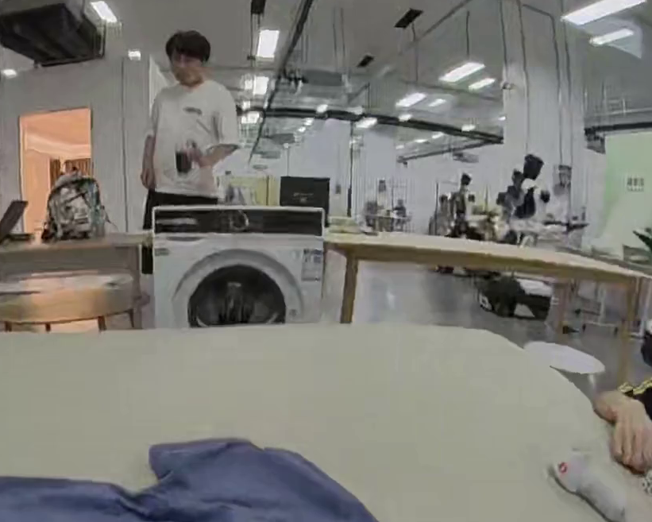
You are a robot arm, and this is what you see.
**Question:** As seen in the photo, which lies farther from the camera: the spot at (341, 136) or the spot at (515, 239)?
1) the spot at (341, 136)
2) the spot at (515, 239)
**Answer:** 1

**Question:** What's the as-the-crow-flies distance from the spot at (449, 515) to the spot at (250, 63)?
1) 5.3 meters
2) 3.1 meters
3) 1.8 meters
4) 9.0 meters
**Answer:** 4

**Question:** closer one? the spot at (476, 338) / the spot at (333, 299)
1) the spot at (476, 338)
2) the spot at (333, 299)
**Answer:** 1

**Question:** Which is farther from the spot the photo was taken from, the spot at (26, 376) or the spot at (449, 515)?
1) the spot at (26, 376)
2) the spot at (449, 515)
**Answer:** 1

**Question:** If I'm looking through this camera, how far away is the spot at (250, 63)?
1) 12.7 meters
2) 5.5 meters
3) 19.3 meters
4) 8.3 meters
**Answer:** 4

